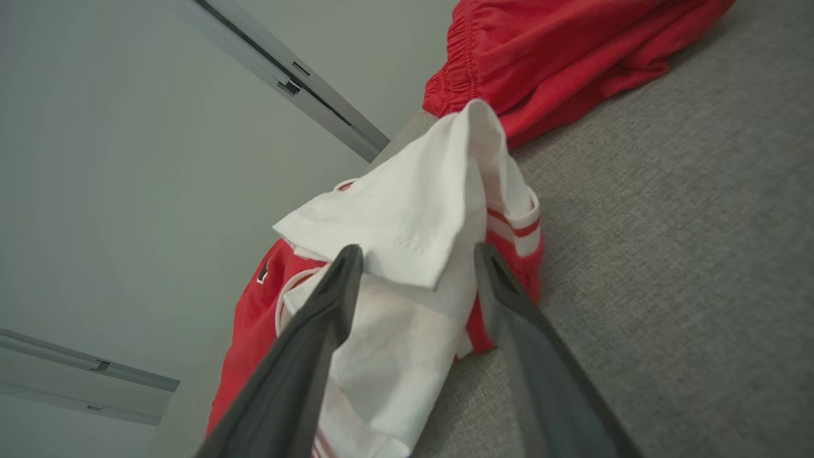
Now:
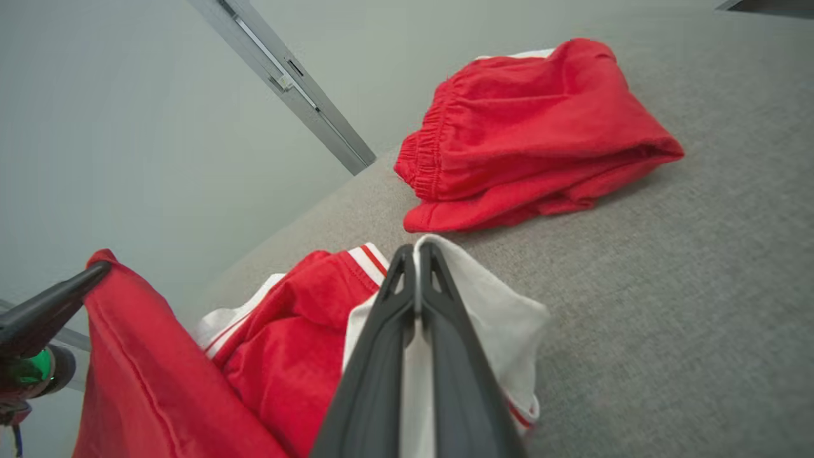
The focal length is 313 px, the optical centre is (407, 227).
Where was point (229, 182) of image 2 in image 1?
[257, 196]
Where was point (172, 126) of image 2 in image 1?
[194, 149]
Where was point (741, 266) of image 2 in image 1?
out of view
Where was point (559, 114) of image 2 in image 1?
out of view
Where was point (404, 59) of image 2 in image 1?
[405, 36]
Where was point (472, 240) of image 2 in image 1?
[527, 152]
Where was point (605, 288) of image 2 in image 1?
[713, 141]
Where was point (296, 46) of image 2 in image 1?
[297, 46]
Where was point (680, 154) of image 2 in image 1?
out of view
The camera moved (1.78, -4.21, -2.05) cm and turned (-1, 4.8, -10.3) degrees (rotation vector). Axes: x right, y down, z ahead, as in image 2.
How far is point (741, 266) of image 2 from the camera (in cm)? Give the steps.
Match in image 1: out of view, so can't triangulate
Estimated depth ≈ 12.0 cm
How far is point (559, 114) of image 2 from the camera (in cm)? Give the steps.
Match in image 1: out of view, so can't triangulate
Estimated depth ≈ 17.6 cm
